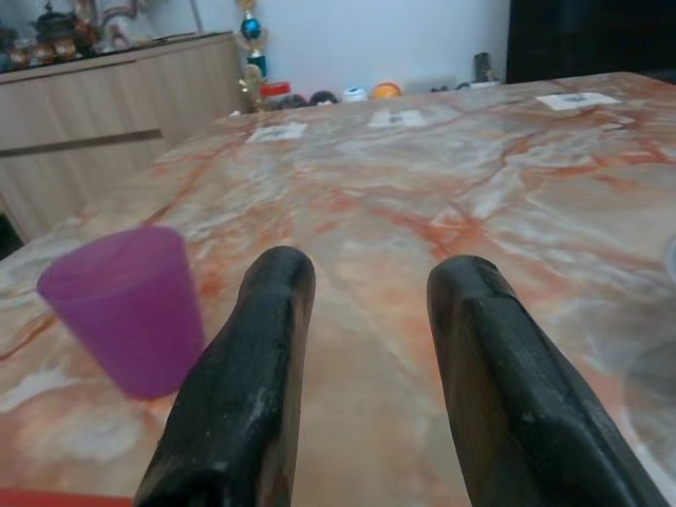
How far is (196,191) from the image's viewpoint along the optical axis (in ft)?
1.81

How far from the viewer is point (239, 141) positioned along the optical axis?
0.76 meters

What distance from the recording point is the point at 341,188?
491mm

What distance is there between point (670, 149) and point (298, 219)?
0.41 m

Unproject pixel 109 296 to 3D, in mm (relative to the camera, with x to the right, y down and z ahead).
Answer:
(-110, 22, 201)

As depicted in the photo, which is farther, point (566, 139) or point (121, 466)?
point (566, 139)

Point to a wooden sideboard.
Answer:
(105, 105)

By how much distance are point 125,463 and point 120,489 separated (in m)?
0.01

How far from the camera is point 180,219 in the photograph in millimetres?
480

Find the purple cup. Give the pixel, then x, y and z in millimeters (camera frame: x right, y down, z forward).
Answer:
(124, 306), at (-105, 28, 206)

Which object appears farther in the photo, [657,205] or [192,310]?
[657,205]

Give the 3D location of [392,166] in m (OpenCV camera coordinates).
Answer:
(0.066, -0.106, 0.531)

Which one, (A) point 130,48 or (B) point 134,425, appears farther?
(A) point 130,48

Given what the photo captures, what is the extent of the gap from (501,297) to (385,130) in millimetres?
640

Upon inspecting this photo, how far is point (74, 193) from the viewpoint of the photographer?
3.726ft

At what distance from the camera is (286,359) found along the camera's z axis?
6.4 centimetres

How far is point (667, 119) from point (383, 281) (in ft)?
1.62

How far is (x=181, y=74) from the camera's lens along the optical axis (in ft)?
3.51

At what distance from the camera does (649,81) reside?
73.3 cm
